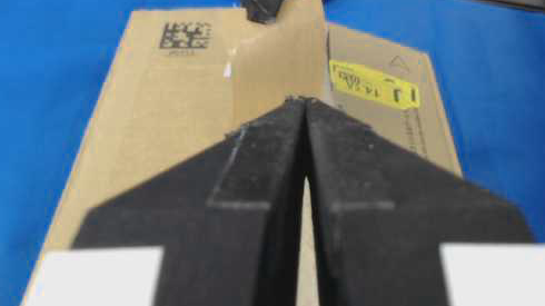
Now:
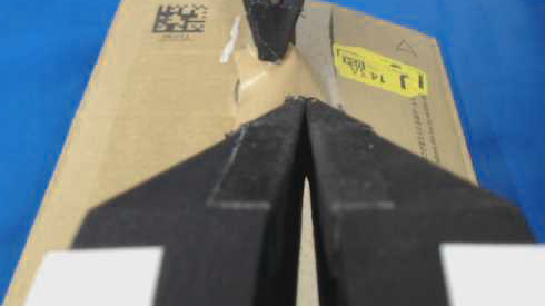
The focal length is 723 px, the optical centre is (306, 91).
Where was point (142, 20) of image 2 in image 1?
[150, 37]
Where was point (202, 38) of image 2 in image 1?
[207, 54]
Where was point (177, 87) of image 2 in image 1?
[183, 100]
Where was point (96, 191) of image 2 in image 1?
[108, 196]
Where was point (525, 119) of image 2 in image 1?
[516, 132]
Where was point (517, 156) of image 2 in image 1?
[508, 167]
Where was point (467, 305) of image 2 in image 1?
on the gripper
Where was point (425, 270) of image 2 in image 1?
on the gripper
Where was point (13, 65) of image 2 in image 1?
[25, 80]
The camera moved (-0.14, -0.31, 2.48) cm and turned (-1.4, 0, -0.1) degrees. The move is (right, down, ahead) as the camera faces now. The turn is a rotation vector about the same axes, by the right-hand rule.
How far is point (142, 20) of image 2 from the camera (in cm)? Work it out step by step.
Same point in image 1: (150, 37)
Lens distortion: small
Without the rotation = (150, 37) rotated by (1.4, 0, 0.1) degrees = (150, 19)
Shift in x = 150 - 142 = 8 px, too small to triangulate
Depth by eye ≈ 43.0 cm
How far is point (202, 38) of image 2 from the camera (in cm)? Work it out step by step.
Same point in image 1: (207, 54)
Lens distortion: small
Without the rotation = (207, 54) rotated by (1.4, 0, 0.1) degrees = (207, 36)
Shift in x = 207 - 202 = 5 px, too small to triangulate
Depth by eye ≈ 41.7 cm
